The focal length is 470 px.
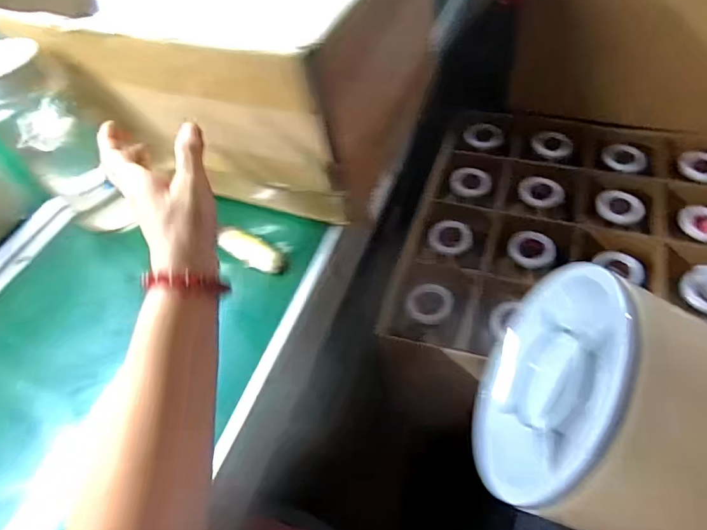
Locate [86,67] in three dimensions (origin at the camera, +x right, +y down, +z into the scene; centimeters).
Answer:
(-25.0, -18.9, 46.2)

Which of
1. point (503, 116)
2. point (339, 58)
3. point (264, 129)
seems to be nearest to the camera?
point (339, 58)

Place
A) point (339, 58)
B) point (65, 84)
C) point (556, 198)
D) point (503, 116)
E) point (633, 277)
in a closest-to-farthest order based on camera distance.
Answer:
point (339, 58) → point (65, 84) → point (633, 277) → point (556, 198) → point (503, 116)

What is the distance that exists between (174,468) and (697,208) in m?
0.700

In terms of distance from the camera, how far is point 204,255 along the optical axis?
354mm

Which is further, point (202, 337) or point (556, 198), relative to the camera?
point (556, 198)

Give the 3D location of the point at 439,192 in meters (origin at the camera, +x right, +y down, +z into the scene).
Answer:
(0.135, -0.113, 0.719)

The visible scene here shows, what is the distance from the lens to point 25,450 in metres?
0.606

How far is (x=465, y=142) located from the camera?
0.764 meters

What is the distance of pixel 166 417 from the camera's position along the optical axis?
1.056 ft

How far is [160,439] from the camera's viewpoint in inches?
12.51

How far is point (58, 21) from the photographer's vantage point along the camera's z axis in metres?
0.430

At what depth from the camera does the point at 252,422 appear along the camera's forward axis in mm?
528

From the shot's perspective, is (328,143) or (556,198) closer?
(328,143)

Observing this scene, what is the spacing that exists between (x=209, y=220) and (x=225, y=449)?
0.188m

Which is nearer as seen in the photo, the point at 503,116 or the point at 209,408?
the point at 209,408

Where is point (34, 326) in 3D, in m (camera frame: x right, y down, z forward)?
(-0.365, 0.070, 0.585)

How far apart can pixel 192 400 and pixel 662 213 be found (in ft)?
2.111

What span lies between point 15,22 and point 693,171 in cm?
84.1

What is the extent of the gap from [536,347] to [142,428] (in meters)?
0.252

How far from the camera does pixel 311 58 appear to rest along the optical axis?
348 mm

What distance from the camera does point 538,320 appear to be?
30.0cm

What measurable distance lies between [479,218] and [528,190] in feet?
0.279
